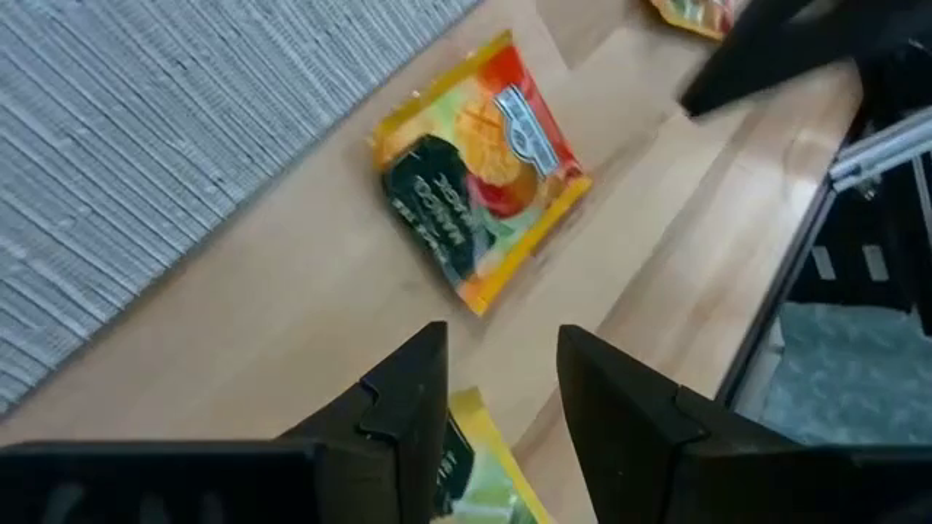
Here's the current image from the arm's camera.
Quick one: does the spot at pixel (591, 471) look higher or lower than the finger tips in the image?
Lower
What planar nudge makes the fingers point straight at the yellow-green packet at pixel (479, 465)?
Left by 0.7 centimetres / down by 6.1 centimetres
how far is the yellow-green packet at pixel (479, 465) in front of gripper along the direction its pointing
2.9 centimetres
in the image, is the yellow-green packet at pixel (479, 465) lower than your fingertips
Yes
